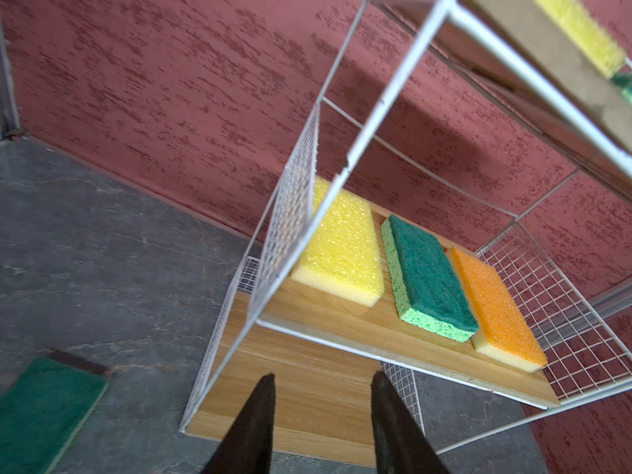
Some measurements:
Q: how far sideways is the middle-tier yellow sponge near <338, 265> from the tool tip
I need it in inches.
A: 0.5 in right
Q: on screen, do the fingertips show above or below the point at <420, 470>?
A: above
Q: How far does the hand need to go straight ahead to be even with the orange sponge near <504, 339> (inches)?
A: 4.3 in
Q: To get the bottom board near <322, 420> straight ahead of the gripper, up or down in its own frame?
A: down
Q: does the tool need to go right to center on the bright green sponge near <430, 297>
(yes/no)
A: yes
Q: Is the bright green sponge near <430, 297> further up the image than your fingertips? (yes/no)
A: yes
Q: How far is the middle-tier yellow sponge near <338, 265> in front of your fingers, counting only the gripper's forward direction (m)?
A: 0.105 m
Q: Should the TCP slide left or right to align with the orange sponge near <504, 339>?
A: right
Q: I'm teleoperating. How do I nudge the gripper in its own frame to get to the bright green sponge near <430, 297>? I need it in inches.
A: 3.6 in right, 2.2 in down, 4.6 in forward
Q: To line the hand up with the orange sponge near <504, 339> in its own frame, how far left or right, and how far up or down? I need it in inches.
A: 6.4 in right, 3.8 in down
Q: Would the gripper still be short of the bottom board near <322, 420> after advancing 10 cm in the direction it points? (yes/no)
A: yes
